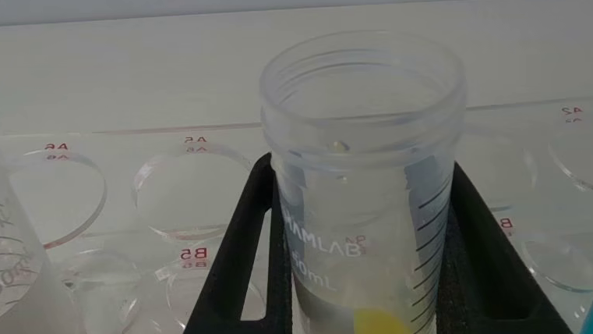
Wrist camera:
Let me know the depth of pixel (448, 4). Answer in cm. 38.2 centimetres.
What's the front-to-back distance from pixel (521, 329) to pixel (160, 110), relative to the camera in cm? 24.3 centimetres.
Does pixel (141, 76) lie beyond 80 centimetres of the camera? Nope.
Depth reading at pixel (517, 303) in cm? 7.9 centimetres.
Estimate, in the real 3D scene, the distance from pixel (448, 4) to pixel (160, 110). Answer in cm. 22.9 centimetres.
Find the distance between pixel (209, 331) and the camera. Answer in cm. 7.7 centimetres.
